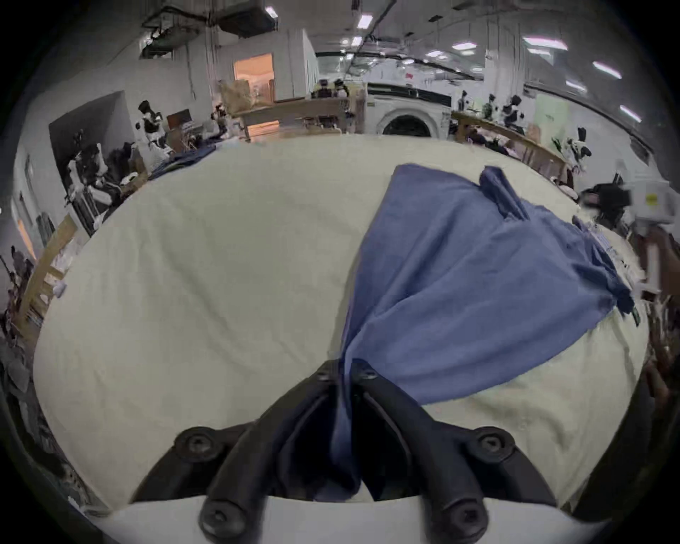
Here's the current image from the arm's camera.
Operator: i need the depth for the spot at pixel (401,150)
Answer in centimeters.
Robot: 53.2 centimeters
Operator: Guess how far the spot at pixel (429,195) is from the lens. Answer in centimeters.
Robot: 28.5 centimeters
Operator: Compare the depth of the spot at pixel (278,357) and the spot at pixel (502,298); which is closer to the camera?
Robot: the spot at pixel (278,357)
Operator: i need the depth for the spot at pixel (397,374)
Answer in centimeters.
Robot: 14.4 centimeters
Operator: The spot at pixel (436,154) — depth? Answer in centimeters.
Robot: 53.3 centimeters
Operator: The spot at pixel (382,123) — depth? Answer in centimeters.
Robot: 102.4 centimeters
